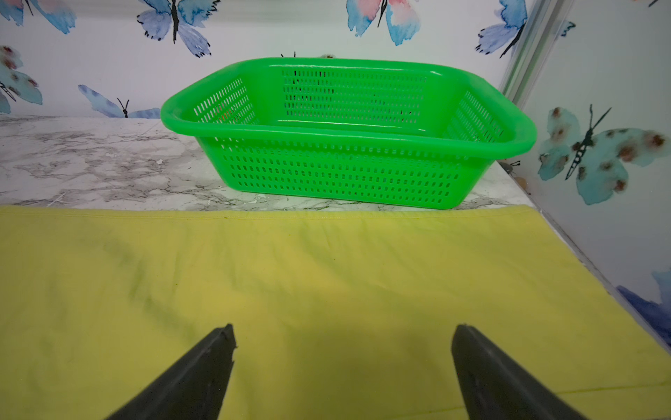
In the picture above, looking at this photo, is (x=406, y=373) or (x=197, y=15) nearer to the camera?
(x=406, y=373)

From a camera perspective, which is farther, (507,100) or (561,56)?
(561,56)

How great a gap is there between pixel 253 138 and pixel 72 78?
1.620ft

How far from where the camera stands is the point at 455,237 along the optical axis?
0.251 metres

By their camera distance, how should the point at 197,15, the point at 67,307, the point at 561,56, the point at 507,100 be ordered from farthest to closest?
the point at 197,15 → the point at 561,56 → the point at 507,100 → the point at 67,307

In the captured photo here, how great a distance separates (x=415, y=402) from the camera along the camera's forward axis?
150 millimetres

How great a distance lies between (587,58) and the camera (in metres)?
0.302

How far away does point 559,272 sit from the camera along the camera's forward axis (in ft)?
0.732

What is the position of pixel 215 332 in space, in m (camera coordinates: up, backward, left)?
(-0.042, -0.086, 0.044)

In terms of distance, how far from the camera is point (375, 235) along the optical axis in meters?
0.251

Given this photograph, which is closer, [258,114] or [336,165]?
[336,165]

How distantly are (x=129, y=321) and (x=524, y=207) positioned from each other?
414 mm

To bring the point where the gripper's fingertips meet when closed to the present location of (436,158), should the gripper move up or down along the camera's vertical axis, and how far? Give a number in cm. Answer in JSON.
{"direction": "up", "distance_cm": 9.5}

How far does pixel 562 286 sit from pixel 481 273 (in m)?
0.071

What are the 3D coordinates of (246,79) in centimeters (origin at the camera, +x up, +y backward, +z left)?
(18.7, -36.4, 13.7)

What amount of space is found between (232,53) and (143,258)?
1.164 ft

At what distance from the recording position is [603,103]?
283 millimetres

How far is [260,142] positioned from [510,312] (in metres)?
0.264

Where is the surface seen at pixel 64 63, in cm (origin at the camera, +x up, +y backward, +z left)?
(24.4, -42.4, 49.1)

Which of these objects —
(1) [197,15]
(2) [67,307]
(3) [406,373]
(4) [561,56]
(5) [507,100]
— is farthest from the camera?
(1) [197,15]

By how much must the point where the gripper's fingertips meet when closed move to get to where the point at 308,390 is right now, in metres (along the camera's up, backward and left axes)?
(-0.060, -0.059, 0.019)

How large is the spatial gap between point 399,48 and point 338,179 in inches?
11.36

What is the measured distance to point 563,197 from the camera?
1.071 ft

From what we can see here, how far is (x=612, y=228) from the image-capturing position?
26.8 cm

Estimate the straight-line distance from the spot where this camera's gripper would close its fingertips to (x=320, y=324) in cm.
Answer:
9.5

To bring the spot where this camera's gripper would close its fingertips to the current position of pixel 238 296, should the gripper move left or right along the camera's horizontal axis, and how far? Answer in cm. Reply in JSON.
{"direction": "left", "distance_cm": 8.2}

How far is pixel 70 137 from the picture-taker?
0.393 meters
